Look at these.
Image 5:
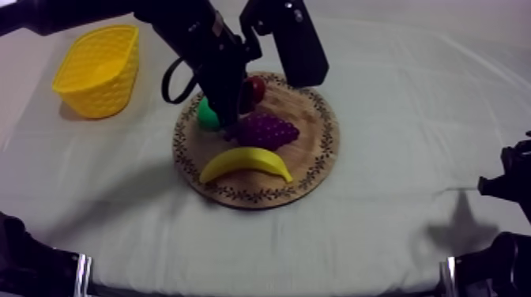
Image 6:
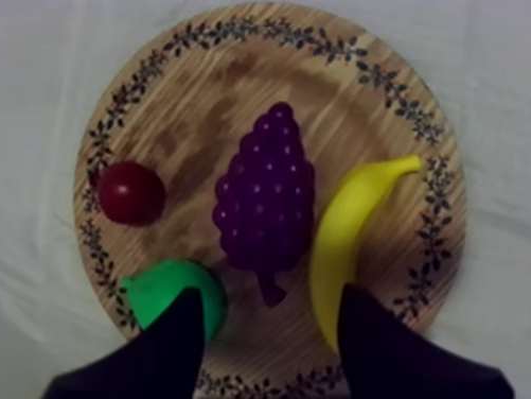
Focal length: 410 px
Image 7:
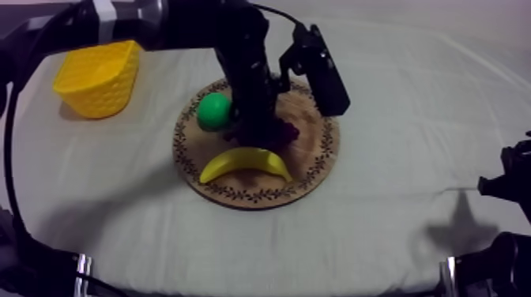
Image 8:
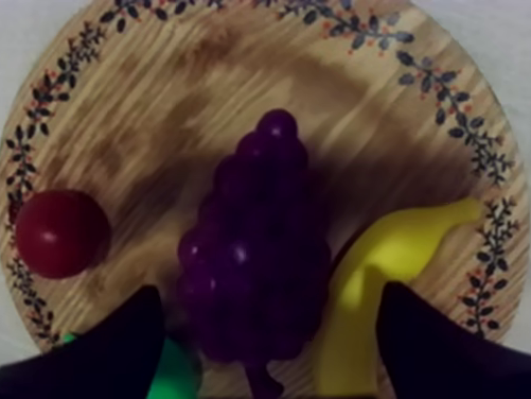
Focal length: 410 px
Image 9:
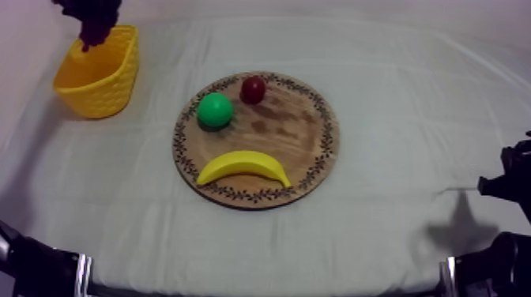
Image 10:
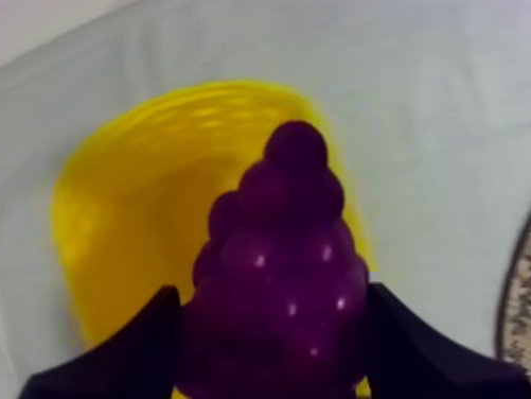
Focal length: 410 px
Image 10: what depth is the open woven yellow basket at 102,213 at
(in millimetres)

301

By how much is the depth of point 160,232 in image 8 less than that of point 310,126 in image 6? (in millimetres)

78

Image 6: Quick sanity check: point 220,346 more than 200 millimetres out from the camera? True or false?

True.

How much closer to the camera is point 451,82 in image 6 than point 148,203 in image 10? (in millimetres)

74

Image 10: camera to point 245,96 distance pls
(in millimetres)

256

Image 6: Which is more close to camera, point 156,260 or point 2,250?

point 156,260

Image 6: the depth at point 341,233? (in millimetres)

270

